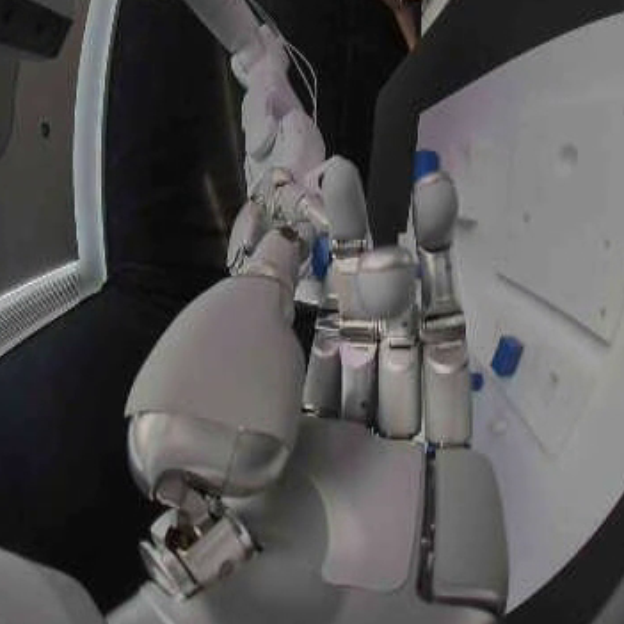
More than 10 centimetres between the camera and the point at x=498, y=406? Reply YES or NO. YES.
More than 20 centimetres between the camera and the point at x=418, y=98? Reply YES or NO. YES.
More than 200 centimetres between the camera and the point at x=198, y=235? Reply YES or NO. NO.
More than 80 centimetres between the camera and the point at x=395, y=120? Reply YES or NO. NO.
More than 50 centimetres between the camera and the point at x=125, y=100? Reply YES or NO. YES.
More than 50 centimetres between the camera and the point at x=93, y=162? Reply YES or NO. YES.
